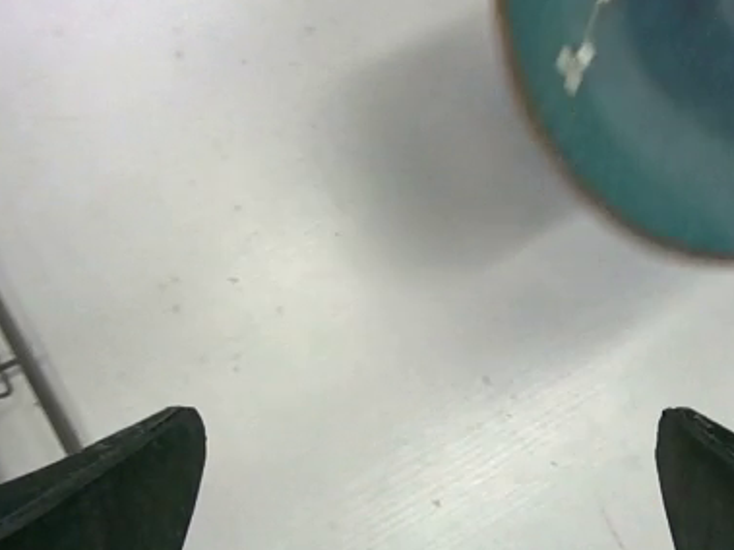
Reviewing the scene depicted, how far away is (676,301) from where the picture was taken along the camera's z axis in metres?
0.468

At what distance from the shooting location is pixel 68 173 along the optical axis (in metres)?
0.420

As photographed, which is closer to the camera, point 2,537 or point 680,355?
point 2,537

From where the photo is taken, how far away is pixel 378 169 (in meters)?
0.448

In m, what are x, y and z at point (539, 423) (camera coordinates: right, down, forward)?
(0.104, 0.089, 0.442)

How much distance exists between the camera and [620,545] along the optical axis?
1.442 ft

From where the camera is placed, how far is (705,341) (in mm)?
468

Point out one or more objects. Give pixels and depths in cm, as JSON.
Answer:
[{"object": "teal plate", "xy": [713, 49], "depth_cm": 29.7}]

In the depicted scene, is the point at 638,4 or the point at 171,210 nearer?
the point at 638,4

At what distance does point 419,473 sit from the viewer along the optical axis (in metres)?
0.427

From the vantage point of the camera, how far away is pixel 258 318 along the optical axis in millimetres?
425

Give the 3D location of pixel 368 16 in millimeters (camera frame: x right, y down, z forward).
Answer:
(2, -151, 460)

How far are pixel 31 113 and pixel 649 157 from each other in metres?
0.315

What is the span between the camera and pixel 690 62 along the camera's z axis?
0.970ft

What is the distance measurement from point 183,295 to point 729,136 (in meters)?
0.282

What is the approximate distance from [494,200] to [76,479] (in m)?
0.376

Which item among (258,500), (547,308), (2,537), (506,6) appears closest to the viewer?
(2,537)

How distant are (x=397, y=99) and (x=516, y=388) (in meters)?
0.184
